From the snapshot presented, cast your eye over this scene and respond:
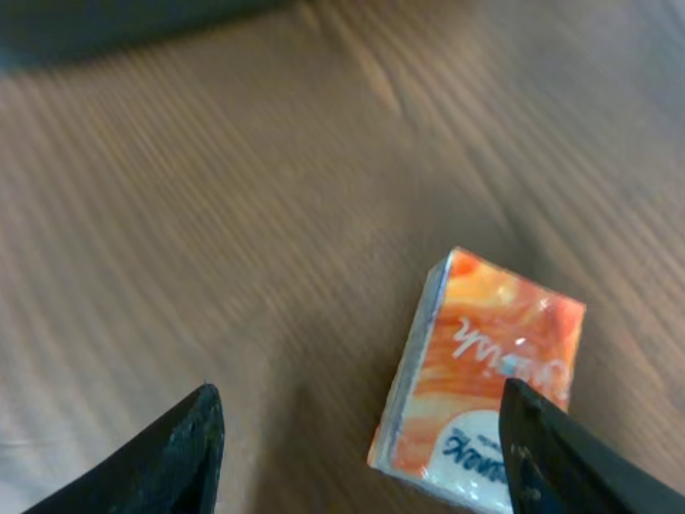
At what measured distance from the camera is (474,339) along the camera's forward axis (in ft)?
0.47

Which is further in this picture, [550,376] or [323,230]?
[323,230]

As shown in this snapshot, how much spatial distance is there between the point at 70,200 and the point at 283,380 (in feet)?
0.32

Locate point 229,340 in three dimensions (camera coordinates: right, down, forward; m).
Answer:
(-0.038, 0.028, 0.156)

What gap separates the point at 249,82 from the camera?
203mm

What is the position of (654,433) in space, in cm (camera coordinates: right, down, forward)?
(12.0, 6.8, 17.3)

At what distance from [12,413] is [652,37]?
37.9 cm

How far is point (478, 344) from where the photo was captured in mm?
141

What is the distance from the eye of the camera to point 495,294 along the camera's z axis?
150 mm

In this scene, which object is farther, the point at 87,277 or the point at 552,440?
the point at 87,277

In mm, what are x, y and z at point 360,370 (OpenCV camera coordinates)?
(6, 39, 161)

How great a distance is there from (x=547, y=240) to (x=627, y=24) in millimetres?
188

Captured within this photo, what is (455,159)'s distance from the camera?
0.686 ft

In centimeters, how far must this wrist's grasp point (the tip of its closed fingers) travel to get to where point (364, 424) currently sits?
6.2

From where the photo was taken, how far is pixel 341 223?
0.600ft

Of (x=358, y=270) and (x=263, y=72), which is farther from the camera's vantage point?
(x=263, y=72)

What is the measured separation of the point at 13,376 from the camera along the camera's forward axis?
0.456ft

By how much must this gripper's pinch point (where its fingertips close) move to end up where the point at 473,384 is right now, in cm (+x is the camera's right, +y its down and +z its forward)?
(3.6, 0.3, 4.1)

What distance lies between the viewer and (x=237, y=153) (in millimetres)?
187

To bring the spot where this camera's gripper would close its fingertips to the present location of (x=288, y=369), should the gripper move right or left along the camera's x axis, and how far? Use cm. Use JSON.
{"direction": "left", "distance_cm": 2.0}

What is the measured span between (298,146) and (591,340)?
0.14 meters

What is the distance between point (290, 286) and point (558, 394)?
0.10m

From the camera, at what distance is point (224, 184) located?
0.18 meters

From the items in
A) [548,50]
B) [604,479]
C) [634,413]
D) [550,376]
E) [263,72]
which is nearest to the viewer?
[604,479]

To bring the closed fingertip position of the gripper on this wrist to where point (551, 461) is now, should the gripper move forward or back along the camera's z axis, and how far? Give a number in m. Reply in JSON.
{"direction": "back", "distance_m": 0.029}

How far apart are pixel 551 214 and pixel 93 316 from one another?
188 mm

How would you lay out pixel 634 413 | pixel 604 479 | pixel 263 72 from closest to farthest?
pixel 604 479 < pixel 634 413 < pixel 263 72
